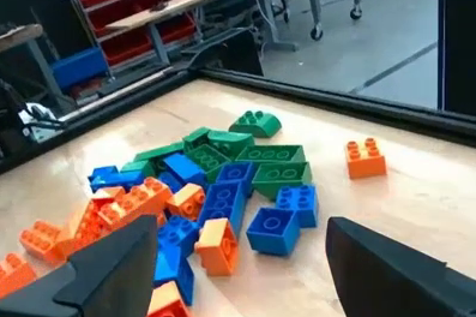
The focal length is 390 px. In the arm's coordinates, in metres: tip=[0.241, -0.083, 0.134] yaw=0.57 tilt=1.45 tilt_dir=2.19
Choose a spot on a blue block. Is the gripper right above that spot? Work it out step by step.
Blue block: pixel (273, 227)
Where the gripper would land: below the picture
Error right in the picture ≈ -0.005 m
Error up in the picture ≈ 0.155 m
Picture right, in the arm's axes = (cos(yaw), sin(yaw)) = (cos(0.57), sin(0.57)) = (0.842, 0.540)
Picture up, in the arm's axes = (-sin(yaw), cos(yaw)) = (-0.540, 0.842)
Move = error right * picture right + error up * picture up = -0.005 * (0.842, 0.540) + 0.155 * (-0.540, 0.842) = (-0.088, 0.128) m
Target = tip + move = (0.241, -0.083) + (-0.088, 0.128) = (0.153, 0.045) m
Distance to move = sqrt((-0.088)^2 + 0.128^2) = 0.155 m
Lined up (within 0.02 m)? 0.155 >= 0.02, so no
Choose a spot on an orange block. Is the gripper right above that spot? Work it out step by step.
Orange block: pixel (217, 244)
Where the gripper would land: below the picture
Error right in the picture ≈ -0.047 m
Error up in the picture ≈ 0.140 m
Picture right, in the arm's axes = (cos(yaw), sin(yaw)) = (cos(0.57), sin(0.57)) = (0.842, 0.540)
Picture up, in the arm's axes = (-sin(yaw), cos(yaw)) = (-0.540, 0.842)
Move = error right * picture right + error up * picture up = -0.047 * (0.842, 0.540) + 0.140 * (-0.540, 0.842) = (-0.115, 0.093) m
Target = tip + move = (0.241, -0.083) + (-0.115, 0.093) = (0.126, 0.010) m
Distance to move = sqrt((-0.115)^2 + 0.093^2) = 0.148 m
Lined up (within 0.02 m)? 0.148 >= 0.02, so no
